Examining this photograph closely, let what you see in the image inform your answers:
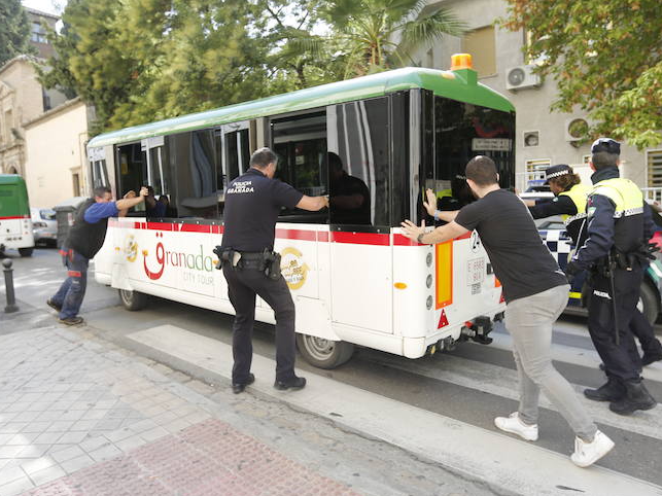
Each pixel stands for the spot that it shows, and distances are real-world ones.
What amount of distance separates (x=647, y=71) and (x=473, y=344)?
206 inches

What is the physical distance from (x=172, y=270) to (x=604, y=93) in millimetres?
8131

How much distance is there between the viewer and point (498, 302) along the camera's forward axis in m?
5.19

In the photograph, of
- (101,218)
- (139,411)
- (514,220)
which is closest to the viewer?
(514,220)

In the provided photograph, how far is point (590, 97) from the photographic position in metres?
9.33

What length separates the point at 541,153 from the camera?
46.5ft

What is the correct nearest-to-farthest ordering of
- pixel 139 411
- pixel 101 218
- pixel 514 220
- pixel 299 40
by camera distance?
1. pixel 514 220
2. pixel 139 411
3. pixel 101 218
4. pixel 299 40

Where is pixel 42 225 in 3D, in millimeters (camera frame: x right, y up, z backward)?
(-10084, 778, -18764)

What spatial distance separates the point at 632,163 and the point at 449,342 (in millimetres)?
10603

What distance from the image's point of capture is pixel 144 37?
587 inches

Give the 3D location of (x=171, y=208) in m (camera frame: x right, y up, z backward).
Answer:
(-1.96, 0.49, -6.57)

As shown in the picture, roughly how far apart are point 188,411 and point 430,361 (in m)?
2.38

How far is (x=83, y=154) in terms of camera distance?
25.1 metres

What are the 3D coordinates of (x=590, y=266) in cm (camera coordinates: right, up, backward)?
(193, -13, -394)

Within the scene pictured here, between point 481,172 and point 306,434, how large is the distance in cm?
219

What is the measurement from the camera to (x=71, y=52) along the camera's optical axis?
19792mm

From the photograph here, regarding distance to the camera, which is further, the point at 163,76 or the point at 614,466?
the point at 163,76

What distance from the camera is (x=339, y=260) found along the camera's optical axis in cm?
458

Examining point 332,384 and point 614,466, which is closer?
point 614,466

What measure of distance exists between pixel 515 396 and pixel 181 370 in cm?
312

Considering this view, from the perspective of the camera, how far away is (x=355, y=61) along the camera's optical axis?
459 inches

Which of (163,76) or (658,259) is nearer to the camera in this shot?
(658,259)

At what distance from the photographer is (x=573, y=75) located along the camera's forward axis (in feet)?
31.1
